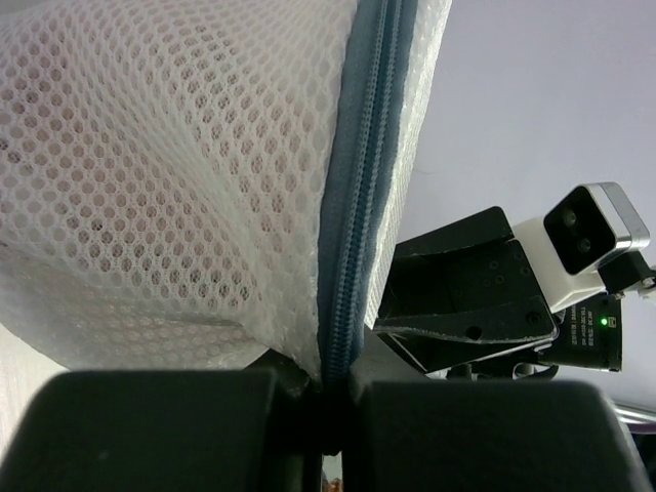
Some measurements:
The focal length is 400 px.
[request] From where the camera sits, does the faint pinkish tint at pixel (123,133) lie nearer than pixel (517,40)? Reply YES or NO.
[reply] YES.
